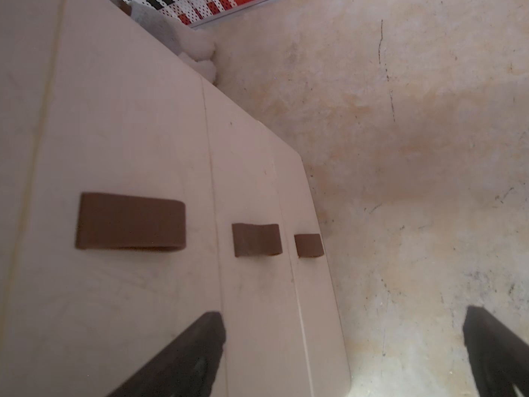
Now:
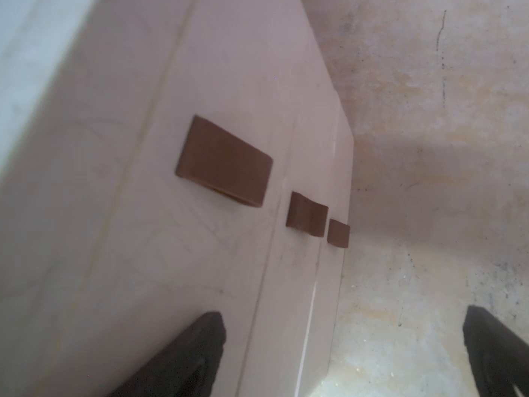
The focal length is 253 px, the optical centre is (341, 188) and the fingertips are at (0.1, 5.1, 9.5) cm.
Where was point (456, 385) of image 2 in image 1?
out of view
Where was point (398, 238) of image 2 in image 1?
[369, 264]
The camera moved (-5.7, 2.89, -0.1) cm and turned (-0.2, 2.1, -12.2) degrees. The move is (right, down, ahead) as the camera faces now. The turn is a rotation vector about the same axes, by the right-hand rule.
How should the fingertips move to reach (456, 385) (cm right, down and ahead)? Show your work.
Match in image 1: out of view, so can't triangulate
Depth ≈ 21.9 cm
Right of the camera ≈ 10.0 cm
Down from the camera ≈ 16.0 cm
From the fingertips = (right, down, depth) - fingertips = (10.0, 16.0, 21.9) - (0.1, 5.1, 9.5) = (9.9, 10.9, 12.4) cm
Would the fingertips close on that exact spot? no
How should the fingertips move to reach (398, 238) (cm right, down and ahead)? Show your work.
Match in image 1: (369, 264)
Lens distortion: small
Corrected for the turn = (369, 264) rotated by (0.2, -2.1, 12.2) degrees = (343, 266)
Shift in x = 343 - 398 = -55 px
Pixels from centre = 343 - 341 = 2 px
Depth = (focal length · move right - pixels from centre · move ahead) / shift = (253 · (-5.7) - 2 · (-0.1)) / (-55) = (-1442.1 - (-0.2)) / (-55) = -1441.9 / (-55) = 26.2 cm
Right of the camera ≈ 5.9 cm
Down from the camera ≈ 4.8 cm
From the fingertips = (right, down, depth) - fingertips = (5.9, 4.8, 26.2) - (0.1, 5.1, 9.5) = (5.8, -0.3, 16.7) cm
Would the fingertips close on that exact spot? no
